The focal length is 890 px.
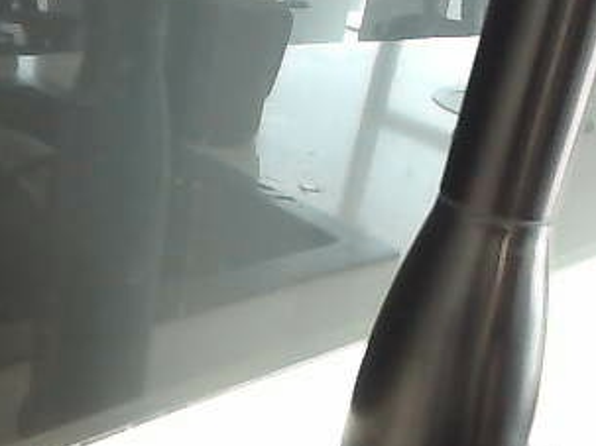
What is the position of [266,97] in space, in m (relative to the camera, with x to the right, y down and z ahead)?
(-0.008, -0.034, 0.240)

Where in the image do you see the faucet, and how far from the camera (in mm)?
(502, 260), 186 mm

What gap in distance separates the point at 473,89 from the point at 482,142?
11 millimetres

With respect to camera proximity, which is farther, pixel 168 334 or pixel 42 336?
pixel 168 334

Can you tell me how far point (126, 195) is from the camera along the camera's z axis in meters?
0.21

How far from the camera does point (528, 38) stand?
0.17m

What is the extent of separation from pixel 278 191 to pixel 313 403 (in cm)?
7.2

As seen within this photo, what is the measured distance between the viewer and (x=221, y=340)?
10.40 inches

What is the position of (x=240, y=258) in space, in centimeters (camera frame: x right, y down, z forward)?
(-1.6, 1.0, 25.8)

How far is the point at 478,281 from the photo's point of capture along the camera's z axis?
0.19 metres

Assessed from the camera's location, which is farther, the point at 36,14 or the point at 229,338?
the point at 229,338

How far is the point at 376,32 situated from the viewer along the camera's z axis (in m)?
0.26

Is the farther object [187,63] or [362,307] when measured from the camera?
[362,307]

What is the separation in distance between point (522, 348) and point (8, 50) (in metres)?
0.12

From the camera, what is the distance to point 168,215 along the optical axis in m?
0.23

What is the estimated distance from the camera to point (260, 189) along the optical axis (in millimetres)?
252

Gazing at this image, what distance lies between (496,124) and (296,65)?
3.09 inches

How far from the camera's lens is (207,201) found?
238 millimetres
